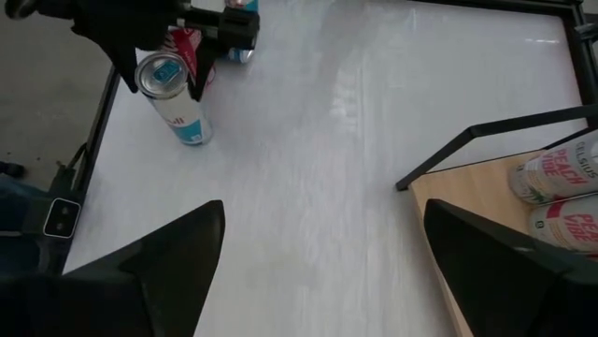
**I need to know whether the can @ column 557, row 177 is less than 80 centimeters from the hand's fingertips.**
Yes.

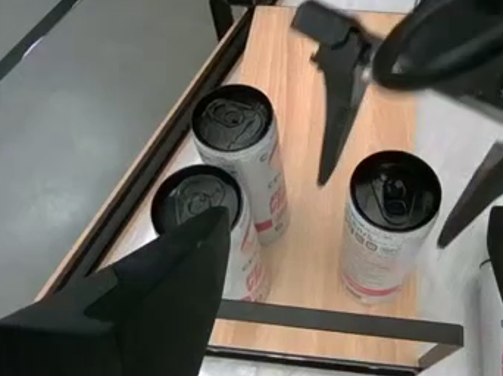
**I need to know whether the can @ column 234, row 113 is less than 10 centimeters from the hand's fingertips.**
No.

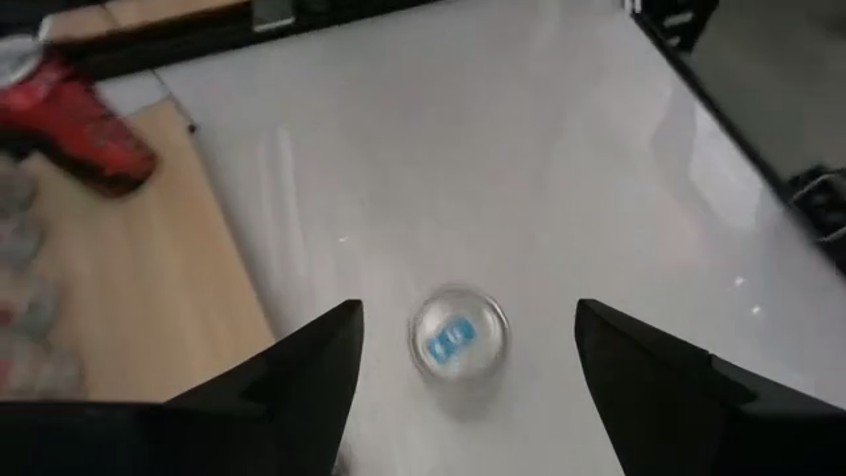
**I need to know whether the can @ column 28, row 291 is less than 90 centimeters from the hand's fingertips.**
Yes.

